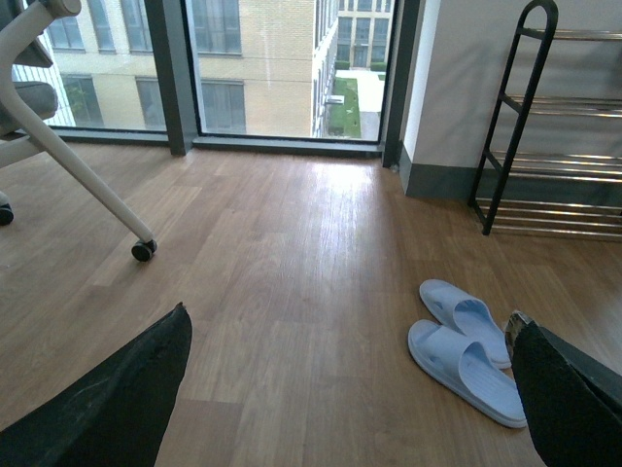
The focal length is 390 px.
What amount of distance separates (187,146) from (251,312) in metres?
1.03

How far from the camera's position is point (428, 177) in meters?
1.23

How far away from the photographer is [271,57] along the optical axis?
1.53 metres

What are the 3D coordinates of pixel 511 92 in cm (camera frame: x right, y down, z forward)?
(55.2, -39.9, 105.1)

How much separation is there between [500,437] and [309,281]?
0.46 m

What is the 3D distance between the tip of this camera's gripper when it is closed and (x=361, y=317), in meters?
0.71

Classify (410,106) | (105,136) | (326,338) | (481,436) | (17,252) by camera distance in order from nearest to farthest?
(481,436)
(326,338)
(17,252)
(410,106)
(105,136)

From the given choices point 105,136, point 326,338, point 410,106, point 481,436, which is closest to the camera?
point 481,436

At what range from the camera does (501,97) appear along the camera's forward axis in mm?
1031

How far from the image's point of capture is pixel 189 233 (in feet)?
3.48

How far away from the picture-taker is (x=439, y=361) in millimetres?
649

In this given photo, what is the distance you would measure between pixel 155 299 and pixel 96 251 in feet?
0.90

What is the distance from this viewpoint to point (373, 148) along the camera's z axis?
5.084 feet

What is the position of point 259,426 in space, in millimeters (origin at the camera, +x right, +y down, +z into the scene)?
(-79, 291, 597)

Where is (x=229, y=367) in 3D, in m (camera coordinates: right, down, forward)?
(-0.142, 0.228, 0.688)

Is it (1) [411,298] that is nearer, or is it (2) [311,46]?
(1) [411,298]

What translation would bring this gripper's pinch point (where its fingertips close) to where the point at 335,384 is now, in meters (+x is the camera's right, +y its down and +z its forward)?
(0.035, 0.227, 0.558)

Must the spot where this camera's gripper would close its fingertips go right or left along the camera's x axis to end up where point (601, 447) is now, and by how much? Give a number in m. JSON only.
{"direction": "right", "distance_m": 0.044}

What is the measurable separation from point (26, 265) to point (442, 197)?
117.4 centimetres

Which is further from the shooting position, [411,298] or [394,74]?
[394,74]

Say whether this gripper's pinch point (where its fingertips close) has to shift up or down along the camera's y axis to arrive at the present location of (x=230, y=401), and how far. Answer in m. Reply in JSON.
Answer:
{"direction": "down", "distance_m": 0.245}

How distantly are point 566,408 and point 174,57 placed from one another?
1606 mm

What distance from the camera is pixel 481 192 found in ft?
3.98

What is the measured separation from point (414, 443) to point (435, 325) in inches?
8.78

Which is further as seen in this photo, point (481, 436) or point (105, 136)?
point (105, 136)

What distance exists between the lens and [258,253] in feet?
3.21

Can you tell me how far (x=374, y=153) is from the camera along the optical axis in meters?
1.53
